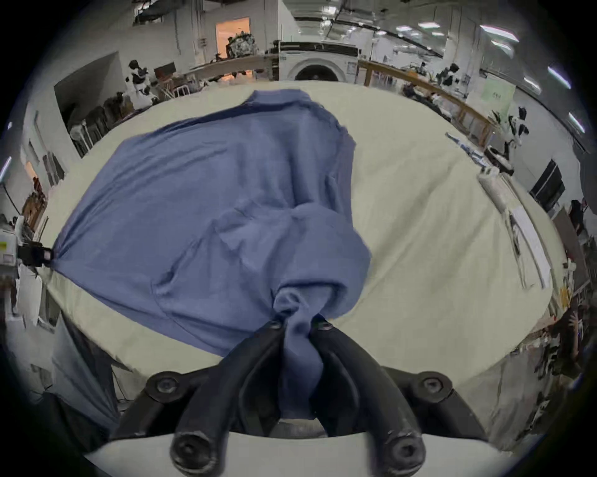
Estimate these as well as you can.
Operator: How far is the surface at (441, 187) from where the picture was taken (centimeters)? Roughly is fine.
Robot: 21 centimetres
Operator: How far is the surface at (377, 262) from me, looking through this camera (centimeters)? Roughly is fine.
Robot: 15 centimetres
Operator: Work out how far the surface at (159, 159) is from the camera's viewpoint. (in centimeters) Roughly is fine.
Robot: 25 centimetres
